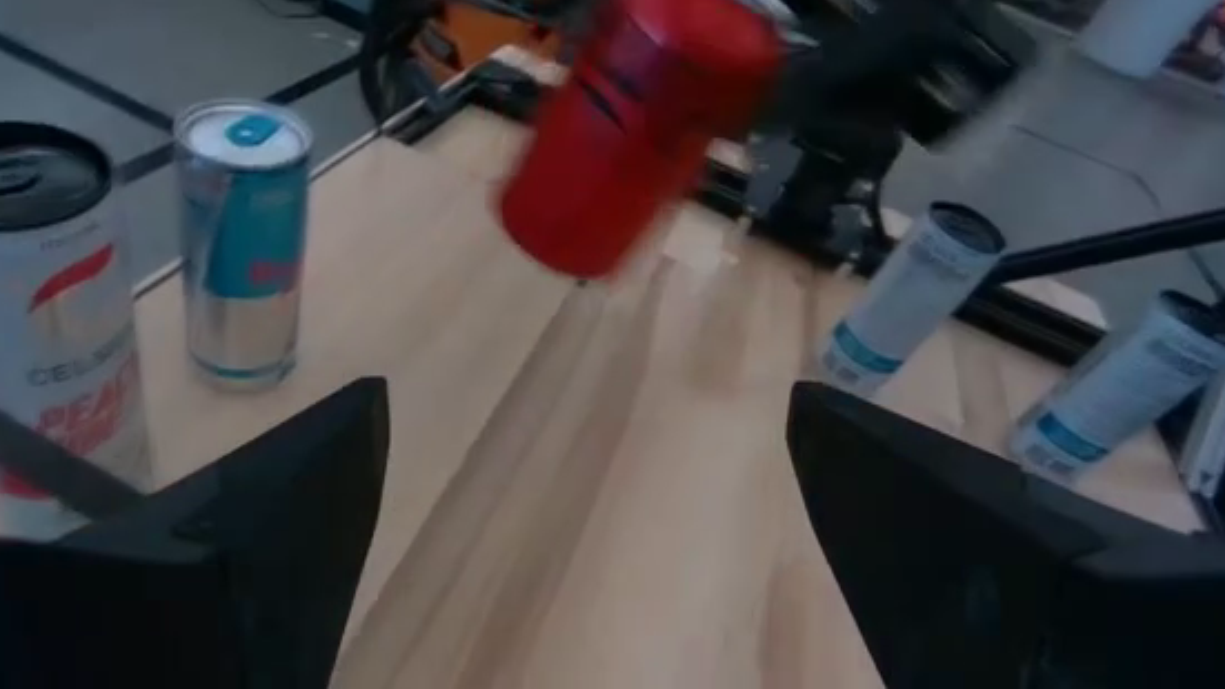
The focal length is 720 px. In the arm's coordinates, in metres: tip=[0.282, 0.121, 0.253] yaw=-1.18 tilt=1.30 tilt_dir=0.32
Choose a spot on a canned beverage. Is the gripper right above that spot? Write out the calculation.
Canned beverage: at (243, 141)
Where the gripper would land: below the image
Error right in the image ≈ -0.118 m
Error up in the image ≈ 0.192 m
Image right, in the arm's axes = (cos(yaw), sin(yaw)) = (cos(-1.18), sin(-1.18)) = (0.381, -0.925)
Image up, in the arm's axes = (-sin(yaw), cos(yaw)) = (0.925, 0.381)
Move = error right × image right + error up × image up = -0.118 × (0.381, -0.925) + 0.192 × (0.925, 0.381) = (0.133, 0.182) m
Goal = tip + move = (0.282, 0.121) + (0.133, 0.182) = (0.415, 0.303) m
Length of the move = √(0.133² + 0.182²) = 0.225 m
Lined up (within 0.02 m)? 0.225 ≥ 0.02, so no
